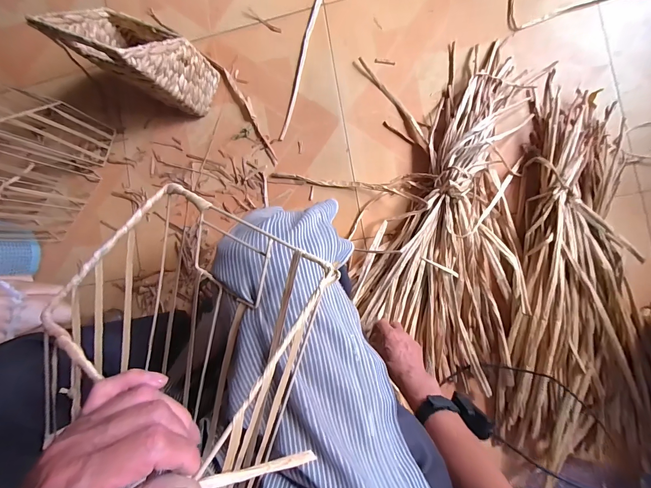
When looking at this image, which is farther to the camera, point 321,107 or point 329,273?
point 321,107

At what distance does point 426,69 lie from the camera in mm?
755

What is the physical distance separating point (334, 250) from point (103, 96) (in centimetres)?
84.0

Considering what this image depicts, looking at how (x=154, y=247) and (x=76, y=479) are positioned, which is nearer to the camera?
(x=76, y=479)

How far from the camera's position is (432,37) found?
75.2 cm

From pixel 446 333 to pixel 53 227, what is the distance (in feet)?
3.469

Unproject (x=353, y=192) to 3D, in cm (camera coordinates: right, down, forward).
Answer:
(6.5, -12.6, 76.8)

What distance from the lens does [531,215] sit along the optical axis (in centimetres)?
70.0

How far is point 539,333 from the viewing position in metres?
0.677

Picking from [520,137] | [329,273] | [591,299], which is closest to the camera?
[329,273]

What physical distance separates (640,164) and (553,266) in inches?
12.23

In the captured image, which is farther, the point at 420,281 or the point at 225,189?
the point at 225,189

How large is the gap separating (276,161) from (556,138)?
0.616 metres

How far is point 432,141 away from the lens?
728 mm

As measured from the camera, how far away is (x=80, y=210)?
840 millimetres

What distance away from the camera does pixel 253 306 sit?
295 millimetres

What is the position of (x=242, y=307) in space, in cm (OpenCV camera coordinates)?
(-8.1, 6.1, 30.6)

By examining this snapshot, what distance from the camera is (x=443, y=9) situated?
0.750m

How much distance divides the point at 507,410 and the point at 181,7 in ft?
4.102

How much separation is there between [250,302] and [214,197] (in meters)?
0.573

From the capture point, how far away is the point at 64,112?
702mm

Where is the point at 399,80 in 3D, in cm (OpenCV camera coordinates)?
(17.5, -39.2, 75.9)

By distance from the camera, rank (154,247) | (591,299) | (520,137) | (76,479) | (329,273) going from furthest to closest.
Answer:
(154,247) > (520,137) > (591,299) > (329,273) > (76,479)
